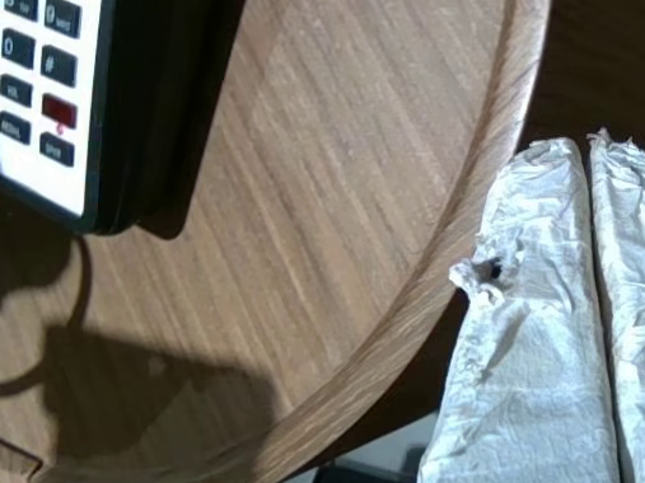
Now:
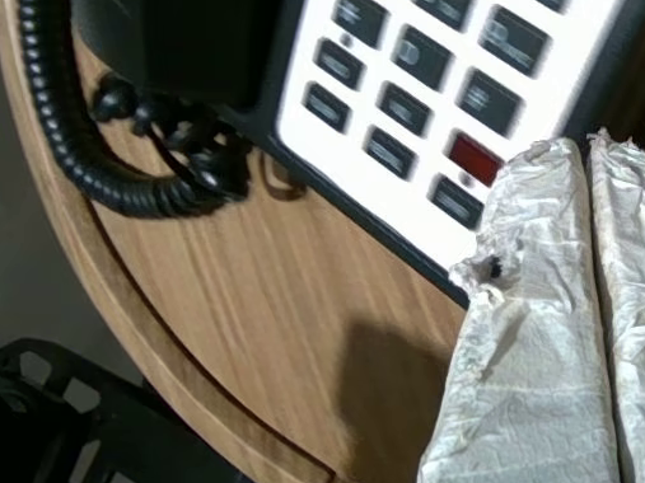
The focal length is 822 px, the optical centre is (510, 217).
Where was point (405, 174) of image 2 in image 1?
[25, 140]
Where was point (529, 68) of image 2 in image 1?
[74, 32]
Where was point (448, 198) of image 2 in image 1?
[50, 147]
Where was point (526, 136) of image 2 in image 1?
[82, 84]
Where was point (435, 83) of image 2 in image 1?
[28, 63]
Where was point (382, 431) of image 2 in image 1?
[73, 411]
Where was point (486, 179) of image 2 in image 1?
[66, 130]
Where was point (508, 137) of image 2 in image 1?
[74, 87]
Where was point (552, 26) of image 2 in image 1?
out of view
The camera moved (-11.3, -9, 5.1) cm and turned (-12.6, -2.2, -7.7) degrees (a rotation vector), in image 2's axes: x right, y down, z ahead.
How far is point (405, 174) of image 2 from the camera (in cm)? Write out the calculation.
In image 1: (25, 140)
Lens distortion: small
With the camera's turn undone = (25, 140) rotated by (12.6, 2.2, 7.7) degrees = (69, -111)
Shift in x = 69 - 405 = -336 px
Pixels from centre = 69 - 510 = -441 px
Depth = (focal length × move right - pixels from centre × move ahead) / shift = (822 × (-11.3) - (-441) × 5.1) / (-336) = (-9288.6 - (-2249.1)) / (-336) = -7039.5 / (-336) = 21.0 cm
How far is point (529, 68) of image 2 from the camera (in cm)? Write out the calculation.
In image 1: (74, 32)
Lens distortion: small
With the camera's turn undone = (74, 32) rotated by (12.6, 2.2, 7.7) degrees = (121, -226)
Shift in x = 121 - 529 = -408 px
Pixels from centre = 121 - 510 = -389 px
Depth = (focal length × move right - pixels from centre × move ahead) / shift = (822 × (-11.3) - (-389) × 5.1) / (-408) = (-9288.6 - (-1983.9)) / (-408) = -7304.7 / (-408) = 17.9 cm
